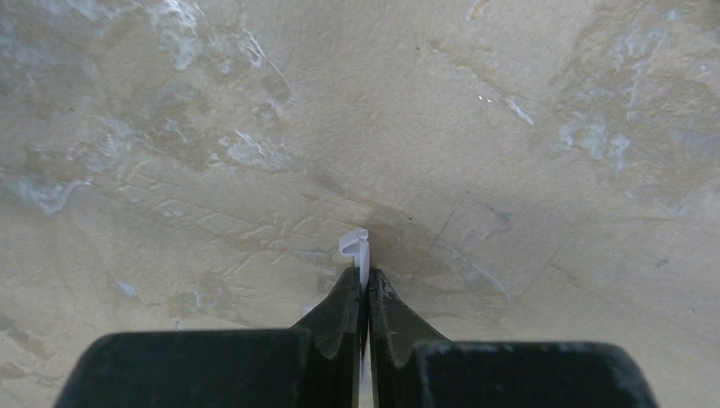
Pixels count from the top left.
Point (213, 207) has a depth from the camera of 0.14 m.
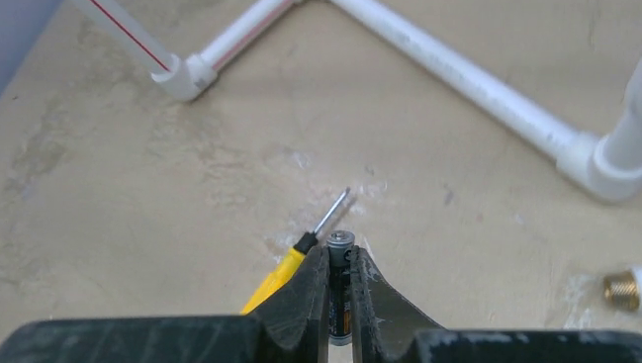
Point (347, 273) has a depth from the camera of 0.11 m.
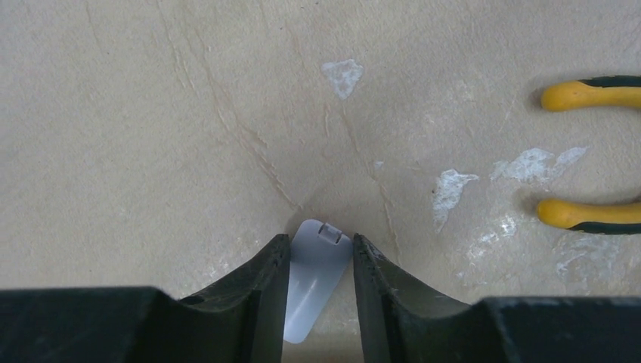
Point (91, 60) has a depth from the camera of 0.15 m.
